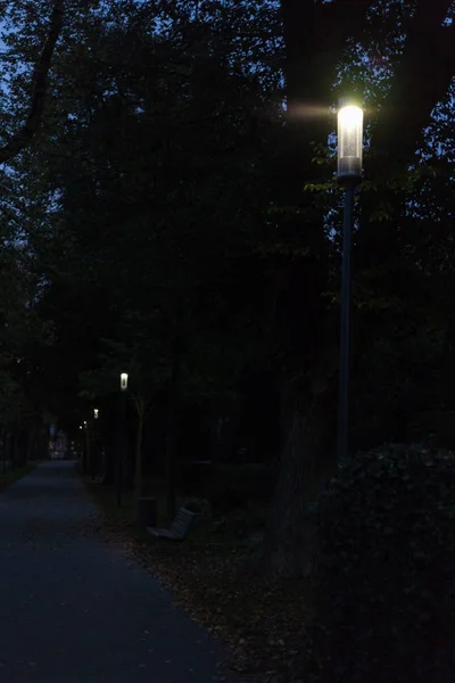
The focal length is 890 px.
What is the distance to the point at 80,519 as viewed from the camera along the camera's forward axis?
21.8 meters

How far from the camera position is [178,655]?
23.2 feet

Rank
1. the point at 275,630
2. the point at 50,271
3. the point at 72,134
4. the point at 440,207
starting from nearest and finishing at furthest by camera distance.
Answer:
1. the point at 275,630
2. the point at 440,207
3. the point at 72,134
4. the point at 50,271

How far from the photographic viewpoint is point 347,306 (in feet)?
22.5

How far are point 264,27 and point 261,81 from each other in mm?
708

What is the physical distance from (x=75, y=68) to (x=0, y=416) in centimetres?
3338

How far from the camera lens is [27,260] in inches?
640

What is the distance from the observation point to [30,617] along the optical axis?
870 centimetres

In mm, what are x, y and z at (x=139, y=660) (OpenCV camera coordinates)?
(-683, 2470, 6859)

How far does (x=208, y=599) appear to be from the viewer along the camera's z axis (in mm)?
9773

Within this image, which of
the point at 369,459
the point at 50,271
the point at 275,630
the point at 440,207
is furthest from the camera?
the point at 50,271

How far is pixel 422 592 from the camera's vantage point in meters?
4.95

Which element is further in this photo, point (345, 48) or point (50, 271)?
point (50, 271)

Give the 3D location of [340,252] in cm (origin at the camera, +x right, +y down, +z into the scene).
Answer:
(127, -100, 991)

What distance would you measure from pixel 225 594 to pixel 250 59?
20.9 ft

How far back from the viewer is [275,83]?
1093 centimetres

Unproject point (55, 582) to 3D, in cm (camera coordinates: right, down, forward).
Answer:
(-217, 304, 1118)

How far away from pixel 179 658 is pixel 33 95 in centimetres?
876

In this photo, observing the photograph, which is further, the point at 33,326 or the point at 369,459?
the point at 33,326

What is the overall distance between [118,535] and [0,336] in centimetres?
1336

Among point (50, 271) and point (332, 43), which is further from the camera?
point (50, 271)

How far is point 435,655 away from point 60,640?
3.80 metres

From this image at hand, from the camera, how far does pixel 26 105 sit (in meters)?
13.8
